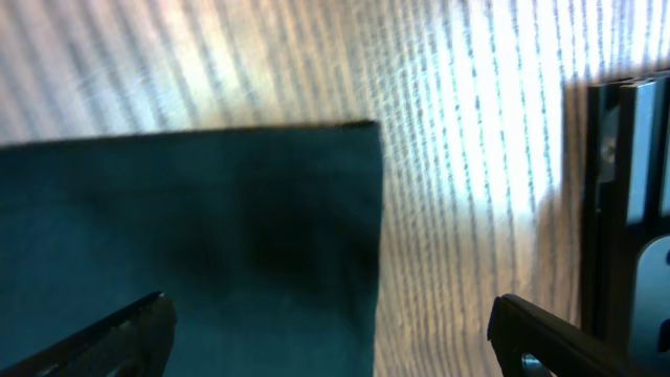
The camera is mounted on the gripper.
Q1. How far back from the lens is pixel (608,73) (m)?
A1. 0.126 m

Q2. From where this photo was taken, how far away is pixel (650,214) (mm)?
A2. 123 mm

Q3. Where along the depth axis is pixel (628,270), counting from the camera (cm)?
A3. 12.9 cm

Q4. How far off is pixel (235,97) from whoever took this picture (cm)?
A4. 11.6 cm

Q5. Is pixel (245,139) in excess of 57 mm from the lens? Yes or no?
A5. yes

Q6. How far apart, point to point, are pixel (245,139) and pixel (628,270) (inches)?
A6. 6.0 in

